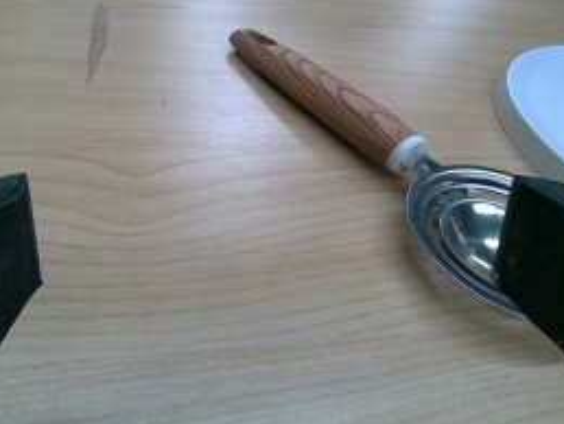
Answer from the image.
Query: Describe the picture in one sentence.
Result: A metal kitchen utensil with a wood-grain handle lies on a light wooden surface between two dark gripper fingers, with part of a white object at the right edge.
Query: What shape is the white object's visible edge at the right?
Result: Curved, like part of a circle
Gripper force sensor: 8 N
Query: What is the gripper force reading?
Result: 8 N
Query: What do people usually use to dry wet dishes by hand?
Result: A dish towel
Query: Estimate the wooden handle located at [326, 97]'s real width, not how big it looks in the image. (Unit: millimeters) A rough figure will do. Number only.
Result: 18
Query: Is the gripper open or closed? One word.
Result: Open
